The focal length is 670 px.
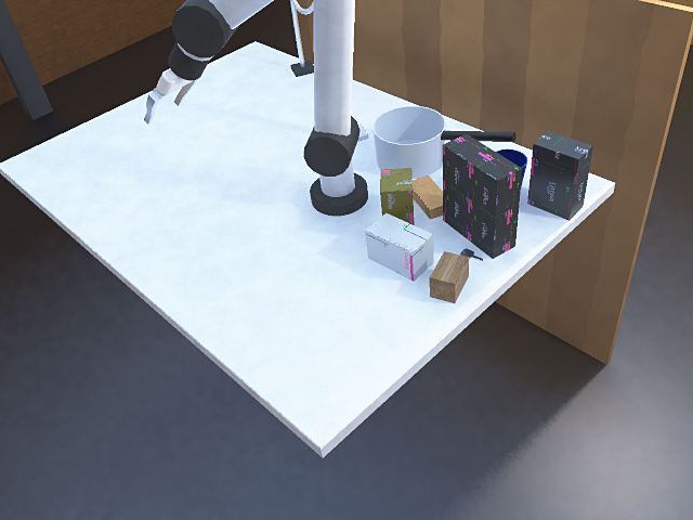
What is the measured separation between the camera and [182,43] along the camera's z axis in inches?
48.99

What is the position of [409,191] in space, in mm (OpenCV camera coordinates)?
(125, -135, 1323)

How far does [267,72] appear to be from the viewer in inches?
80.58

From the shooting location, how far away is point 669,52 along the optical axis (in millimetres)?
1429

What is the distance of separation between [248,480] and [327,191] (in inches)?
36.89

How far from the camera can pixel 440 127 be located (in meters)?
1.60

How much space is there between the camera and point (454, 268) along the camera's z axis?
1.26m

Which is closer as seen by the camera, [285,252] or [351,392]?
[351,392]

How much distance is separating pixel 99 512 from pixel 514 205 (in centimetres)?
145.3

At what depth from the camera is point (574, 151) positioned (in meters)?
1.32

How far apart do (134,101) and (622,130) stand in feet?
4.44

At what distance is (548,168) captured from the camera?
1.36 metres

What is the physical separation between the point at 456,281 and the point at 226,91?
107.3 centimetres

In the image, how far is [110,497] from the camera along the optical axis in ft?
6.37

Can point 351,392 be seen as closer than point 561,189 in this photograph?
Yes

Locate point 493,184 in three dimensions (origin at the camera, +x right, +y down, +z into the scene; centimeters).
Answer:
(26.8, -13.7, 122.6)

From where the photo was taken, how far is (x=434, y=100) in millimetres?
2030

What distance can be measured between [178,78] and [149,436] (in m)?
1.20

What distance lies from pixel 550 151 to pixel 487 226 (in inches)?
8.01

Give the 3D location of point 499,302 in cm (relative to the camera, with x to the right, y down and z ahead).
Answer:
(53.3, 14.9, 233.3)
